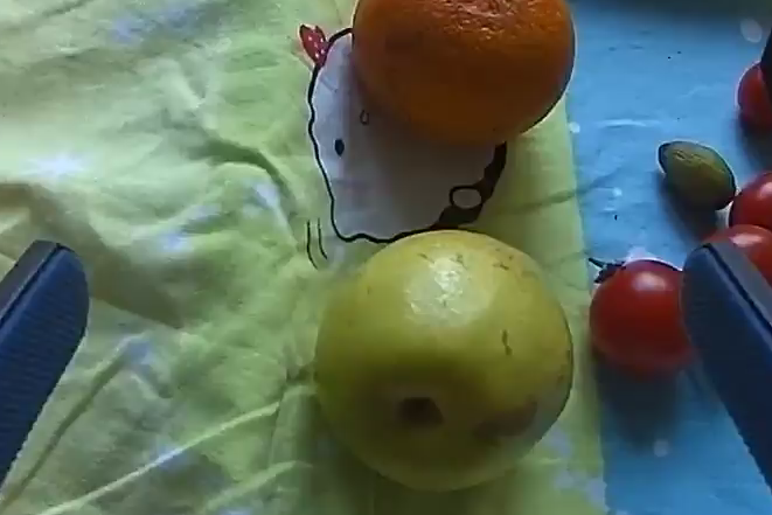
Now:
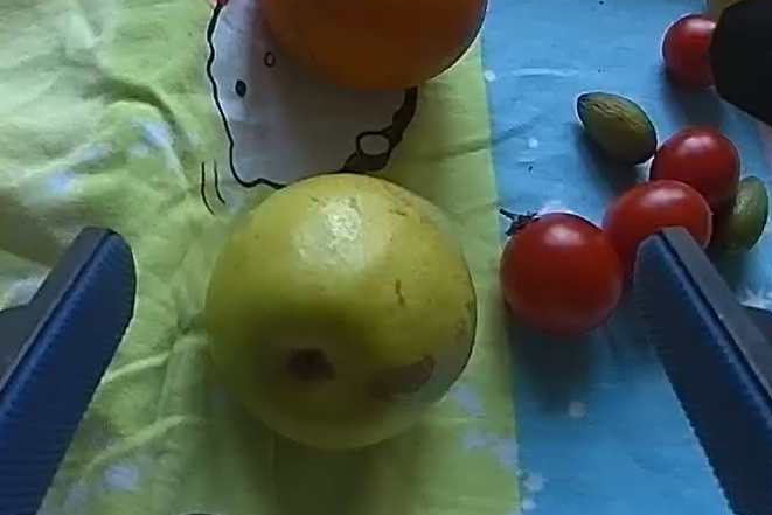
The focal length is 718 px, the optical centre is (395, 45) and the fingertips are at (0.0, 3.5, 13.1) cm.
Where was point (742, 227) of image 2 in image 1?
out of view
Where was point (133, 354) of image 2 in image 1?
[246, 405]
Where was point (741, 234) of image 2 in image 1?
out of view
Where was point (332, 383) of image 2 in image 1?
[439, 428]
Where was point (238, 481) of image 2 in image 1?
out of view
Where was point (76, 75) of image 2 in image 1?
[181, 137]
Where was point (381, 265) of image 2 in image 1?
[488, 317]
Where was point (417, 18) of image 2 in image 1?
[509, 76]
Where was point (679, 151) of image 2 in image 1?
[757, 196]
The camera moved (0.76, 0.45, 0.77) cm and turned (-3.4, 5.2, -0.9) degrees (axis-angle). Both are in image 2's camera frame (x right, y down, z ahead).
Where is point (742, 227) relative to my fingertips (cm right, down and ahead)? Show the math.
In image 1: out of view, so can't triangulate
Depth: about 20.4 cm
Right of the camera: about 11.0 cm
Down from the camera: about 5.8 cm
From the fingertips = (right, down, depth) - fingertips = (11.0, 5.8, 20.4) - (0.0, 3.5, 13.1) = (11.0, 2.3, 7.3) cm
Between the fingers? no
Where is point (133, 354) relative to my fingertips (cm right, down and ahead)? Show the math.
In image 1: (246, 405)
Lens distortion: too large to triangulate
Depth: about 11.9 cm
Right of the camera: about -4.9 cm
Down from the camera: about 5.8 cm
From the fingertips = (right, down, depth) - fingertips = (-4.9, 5.8, 11.9) - (0.0, 3.5, 13.1) = (-4.9, 2.3, -1.2) cm
Between the fingers? no
